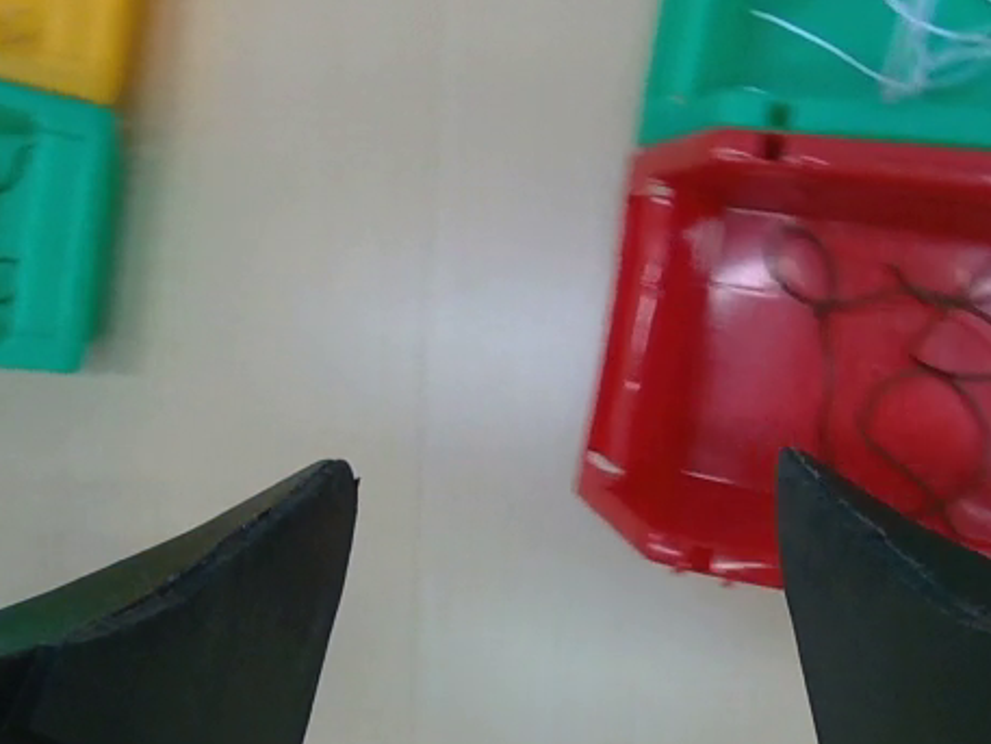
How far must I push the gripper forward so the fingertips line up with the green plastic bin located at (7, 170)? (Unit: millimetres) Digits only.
275
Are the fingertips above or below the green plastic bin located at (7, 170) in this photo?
below
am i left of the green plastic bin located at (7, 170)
nope
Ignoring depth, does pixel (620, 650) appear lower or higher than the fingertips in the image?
lower
